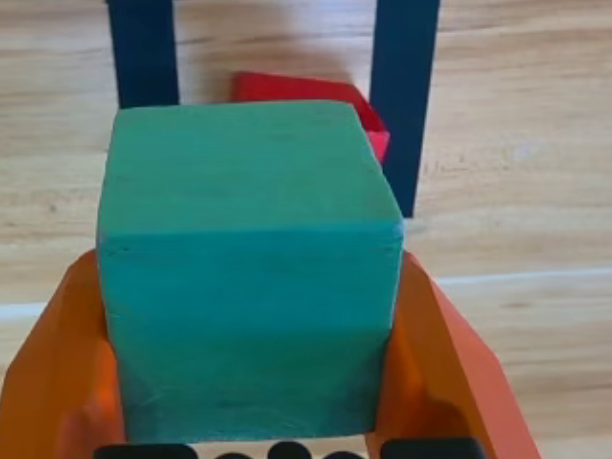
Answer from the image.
The picture puts the green cube at <249, 261> at a depth of 10.3 cm.
Measured from the camera, point <119, 253> is 10.0 cm away.
Between point <467, 150> and point <253, 400>, the one closer to the camera is point <253, 400>.
